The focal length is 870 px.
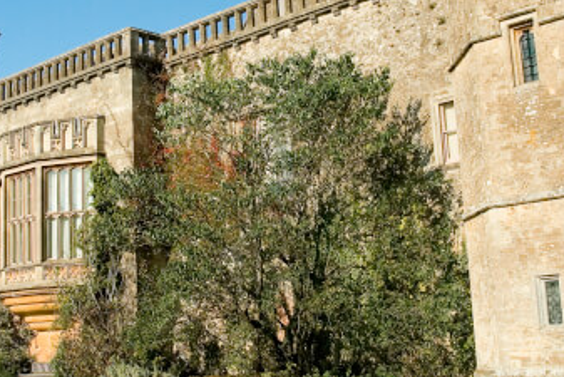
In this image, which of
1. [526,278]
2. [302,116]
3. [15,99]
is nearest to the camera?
[526,278]

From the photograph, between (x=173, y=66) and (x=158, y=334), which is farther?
(x=173, y=66)

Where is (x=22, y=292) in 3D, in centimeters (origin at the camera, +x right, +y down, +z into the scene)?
(-594, 237, 1994)

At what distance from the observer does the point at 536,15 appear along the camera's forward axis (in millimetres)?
12203

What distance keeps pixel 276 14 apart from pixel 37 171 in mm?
6771

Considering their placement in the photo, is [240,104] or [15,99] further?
[15,99]

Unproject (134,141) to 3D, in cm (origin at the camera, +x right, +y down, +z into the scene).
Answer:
(-328, -104, 1931)

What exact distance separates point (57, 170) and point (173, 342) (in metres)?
5.56

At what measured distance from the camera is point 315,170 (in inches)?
608

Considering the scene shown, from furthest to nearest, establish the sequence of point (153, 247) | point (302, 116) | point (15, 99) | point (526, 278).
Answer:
point (15, 99) → point (153, 247) → point (302, 116) → point (526, 278)

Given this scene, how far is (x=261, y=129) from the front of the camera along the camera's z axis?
16.4m

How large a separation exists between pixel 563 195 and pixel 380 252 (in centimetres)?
412

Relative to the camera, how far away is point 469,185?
13.5m

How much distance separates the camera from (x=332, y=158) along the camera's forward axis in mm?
15275

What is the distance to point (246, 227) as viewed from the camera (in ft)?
50.4

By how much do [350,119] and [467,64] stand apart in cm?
303

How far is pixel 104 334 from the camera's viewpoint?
17949mm

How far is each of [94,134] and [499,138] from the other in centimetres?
1034

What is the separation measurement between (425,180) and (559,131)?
12.7ft

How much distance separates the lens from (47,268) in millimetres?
19496

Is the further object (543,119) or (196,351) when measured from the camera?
(196,351)

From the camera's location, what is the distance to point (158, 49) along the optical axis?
67.0ft

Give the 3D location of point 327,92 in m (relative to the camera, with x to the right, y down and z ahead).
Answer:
(0.80, -1.69, 15.40)
